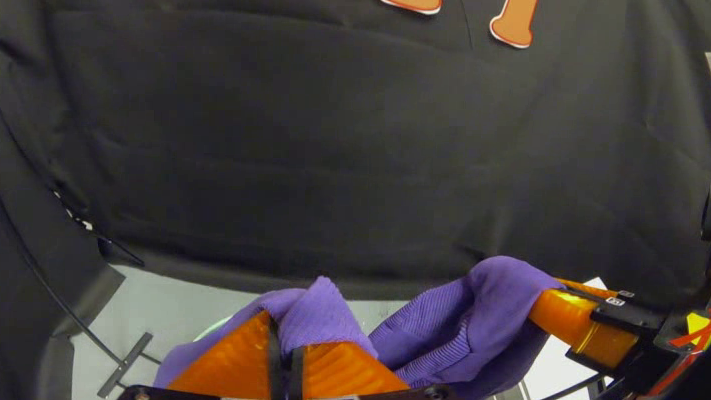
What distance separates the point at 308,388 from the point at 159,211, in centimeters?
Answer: Roughly 89.9 centimeters.
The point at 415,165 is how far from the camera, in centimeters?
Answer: Approximately 74.3 centimeters.
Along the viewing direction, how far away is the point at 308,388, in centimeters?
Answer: That's 9.2 centimeters.
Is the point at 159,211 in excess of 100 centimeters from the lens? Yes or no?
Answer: No
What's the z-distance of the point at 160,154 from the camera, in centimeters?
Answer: Maybe 66.0 centimeters.
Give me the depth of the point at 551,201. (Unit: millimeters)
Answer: Roughly 849 millimeters from the viewpoint.
